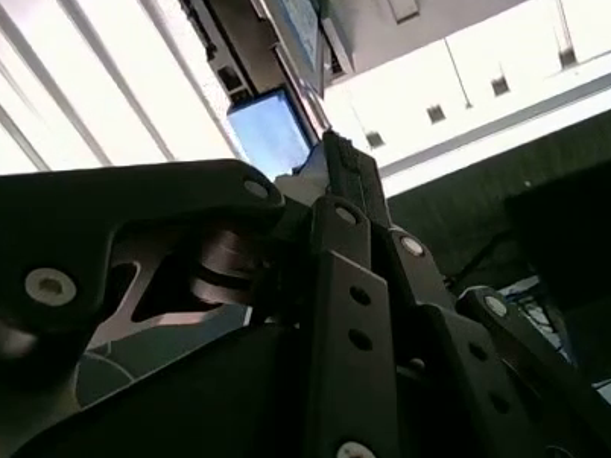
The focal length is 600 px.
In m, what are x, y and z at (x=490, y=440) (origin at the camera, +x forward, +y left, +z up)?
(0.079, -0.024, -0.027)

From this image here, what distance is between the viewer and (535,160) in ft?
4.15

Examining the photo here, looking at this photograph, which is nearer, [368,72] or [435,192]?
[368,72]

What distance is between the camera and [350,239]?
0.12m

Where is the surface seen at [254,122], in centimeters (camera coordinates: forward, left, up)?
(19.5, 1.7, 3.5)

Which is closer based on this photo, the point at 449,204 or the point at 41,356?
the point at 41,356

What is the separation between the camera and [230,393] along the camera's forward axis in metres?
0.08

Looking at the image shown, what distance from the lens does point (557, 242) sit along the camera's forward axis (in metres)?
1.17

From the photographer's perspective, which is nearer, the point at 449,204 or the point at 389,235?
the point at 389,235

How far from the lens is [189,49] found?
341 mm

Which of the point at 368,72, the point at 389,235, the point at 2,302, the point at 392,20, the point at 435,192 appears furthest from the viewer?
the point at 435,192

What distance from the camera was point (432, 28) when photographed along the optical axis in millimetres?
323

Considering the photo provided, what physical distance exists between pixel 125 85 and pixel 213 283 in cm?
27.3

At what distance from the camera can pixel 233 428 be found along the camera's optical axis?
2.88 inches

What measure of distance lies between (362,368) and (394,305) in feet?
0.11

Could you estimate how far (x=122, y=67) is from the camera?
347 millimetres

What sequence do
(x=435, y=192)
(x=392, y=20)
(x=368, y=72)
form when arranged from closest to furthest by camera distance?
(x=392, y=20) → (x=368, y=72) → (x=435, y=192)

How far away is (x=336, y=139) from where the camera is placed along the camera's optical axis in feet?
0.55

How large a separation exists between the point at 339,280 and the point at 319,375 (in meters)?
0.02

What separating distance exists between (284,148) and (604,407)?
0.13 meters

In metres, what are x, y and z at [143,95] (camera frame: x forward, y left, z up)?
(0.357, 0.097, 0.080)

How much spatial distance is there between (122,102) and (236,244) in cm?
27.6

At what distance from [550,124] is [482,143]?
0.04 meters
